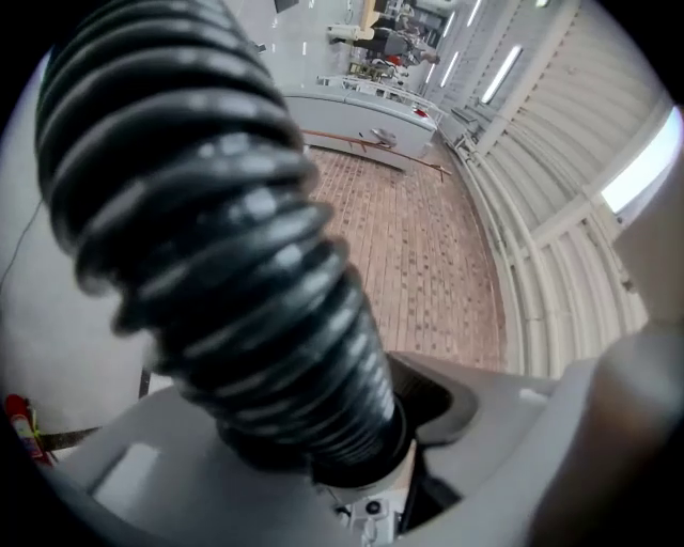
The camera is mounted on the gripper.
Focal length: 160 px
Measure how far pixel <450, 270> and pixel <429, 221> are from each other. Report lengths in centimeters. 48 cm.
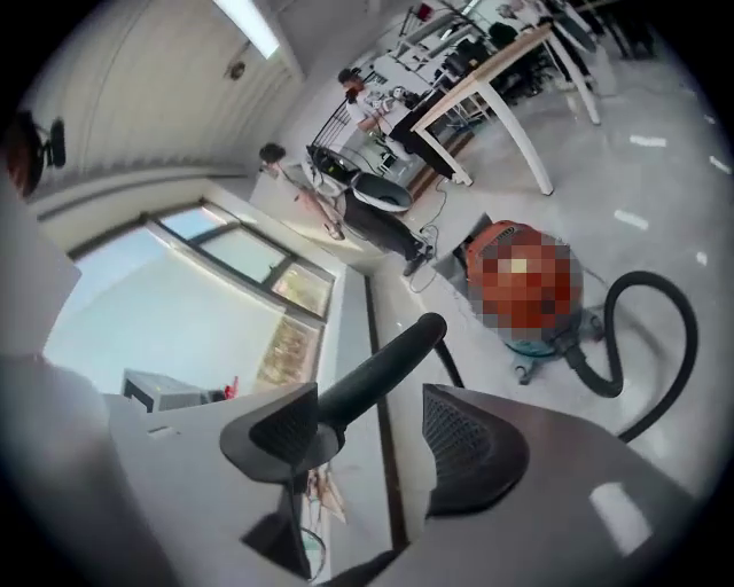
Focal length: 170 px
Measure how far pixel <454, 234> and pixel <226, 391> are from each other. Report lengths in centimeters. 170 cm.
